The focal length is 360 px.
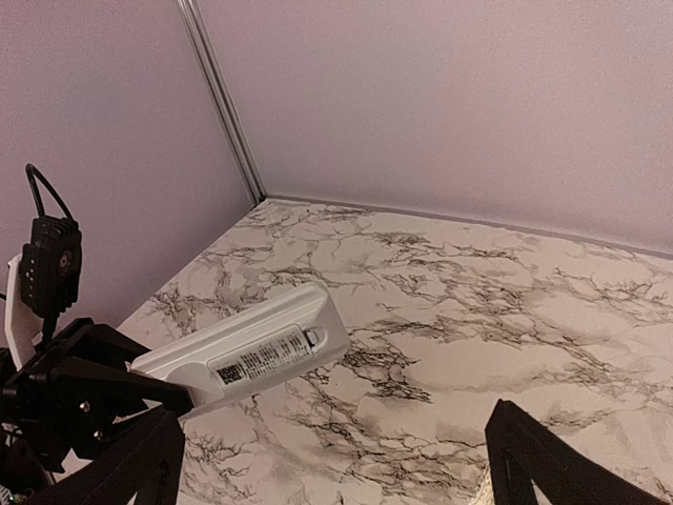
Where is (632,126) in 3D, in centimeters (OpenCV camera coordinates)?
(40.7, -16.5, 34.6)

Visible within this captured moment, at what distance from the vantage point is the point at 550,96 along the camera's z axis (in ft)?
1.320

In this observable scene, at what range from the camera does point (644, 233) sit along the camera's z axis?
40.7 cm

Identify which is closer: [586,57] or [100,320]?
[586,57]

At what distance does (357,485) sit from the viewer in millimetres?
294

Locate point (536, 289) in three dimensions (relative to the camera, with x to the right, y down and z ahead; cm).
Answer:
(27.3, 5.2, 41.9)

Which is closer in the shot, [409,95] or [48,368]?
[48,368]

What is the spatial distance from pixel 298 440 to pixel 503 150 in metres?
0.486

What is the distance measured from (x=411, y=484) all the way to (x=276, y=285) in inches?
14.64

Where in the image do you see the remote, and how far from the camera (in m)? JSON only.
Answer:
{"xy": [237, 345], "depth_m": 0.186}

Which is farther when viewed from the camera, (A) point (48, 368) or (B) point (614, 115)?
(B) point (614, 115)

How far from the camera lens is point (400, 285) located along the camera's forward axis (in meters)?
0.501

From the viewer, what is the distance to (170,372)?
18.2 centimetres

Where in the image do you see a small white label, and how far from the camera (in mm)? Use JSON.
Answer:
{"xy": [261, 357], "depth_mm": 189}

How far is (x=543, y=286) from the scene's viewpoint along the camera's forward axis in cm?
42.1

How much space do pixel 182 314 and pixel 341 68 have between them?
1.644ft

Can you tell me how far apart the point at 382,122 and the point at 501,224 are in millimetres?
268

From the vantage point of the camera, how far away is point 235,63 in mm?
701

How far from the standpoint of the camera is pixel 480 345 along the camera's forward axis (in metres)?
0.384
